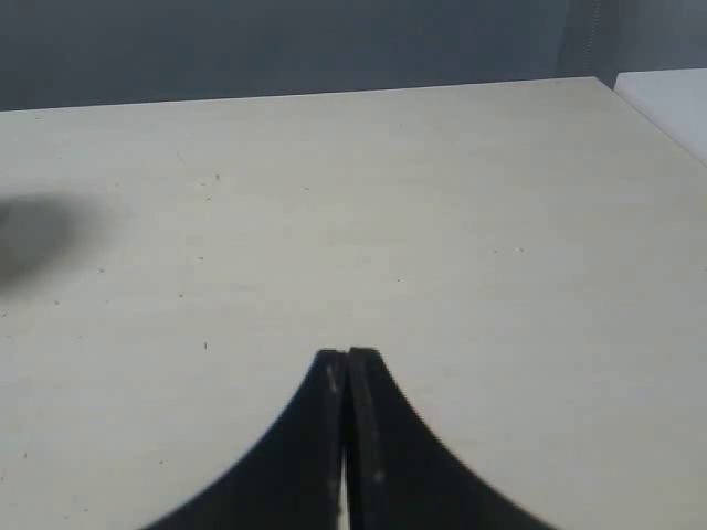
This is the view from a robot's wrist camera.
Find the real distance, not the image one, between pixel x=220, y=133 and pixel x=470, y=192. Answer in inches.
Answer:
10.5 inches
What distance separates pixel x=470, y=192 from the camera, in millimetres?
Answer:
468 millimetres
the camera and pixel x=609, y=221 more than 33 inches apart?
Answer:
no
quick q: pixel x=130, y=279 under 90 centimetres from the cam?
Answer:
yes
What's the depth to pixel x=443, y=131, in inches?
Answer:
22.0 inches
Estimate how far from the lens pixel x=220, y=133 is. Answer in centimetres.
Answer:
56.7 centimetres
